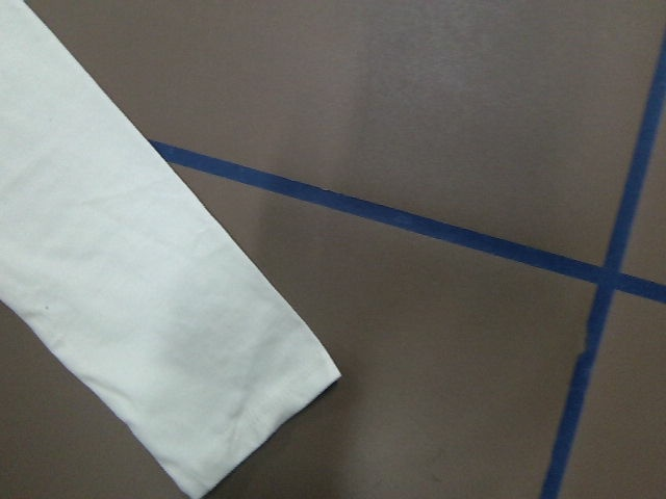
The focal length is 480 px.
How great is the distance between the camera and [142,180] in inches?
10.83

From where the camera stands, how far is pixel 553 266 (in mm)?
261

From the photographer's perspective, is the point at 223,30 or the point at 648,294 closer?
the point at 648,294

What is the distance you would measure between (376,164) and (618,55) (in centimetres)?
14.6

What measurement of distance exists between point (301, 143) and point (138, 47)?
0.369 feet

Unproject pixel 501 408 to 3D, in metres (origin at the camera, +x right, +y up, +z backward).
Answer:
(0.090, -0.086, -0.259)

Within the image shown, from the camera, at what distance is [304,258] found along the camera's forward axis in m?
0.270

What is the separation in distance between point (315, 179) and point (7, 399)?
22.1 cm

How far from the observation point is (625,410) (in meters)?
0.254

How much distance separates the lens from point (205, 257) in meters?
0.270

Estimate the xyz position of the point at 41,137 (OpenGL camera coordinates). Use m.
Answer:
(-0.170, 0.064, -0.279)

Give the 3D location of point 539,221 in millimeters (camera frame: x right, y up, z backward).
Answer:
(112, 14, -263)

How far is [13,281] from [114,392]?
87mm

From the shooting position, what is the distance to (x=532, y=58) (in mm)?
267

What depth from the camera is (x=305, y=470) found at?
267 mm

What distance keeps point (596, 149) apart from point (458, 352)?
13.5 centimetres

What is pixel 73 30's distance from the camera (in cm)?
28.2

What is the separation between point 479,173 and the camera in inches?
10.51

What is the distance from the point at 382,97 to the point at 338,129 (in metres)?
0.030
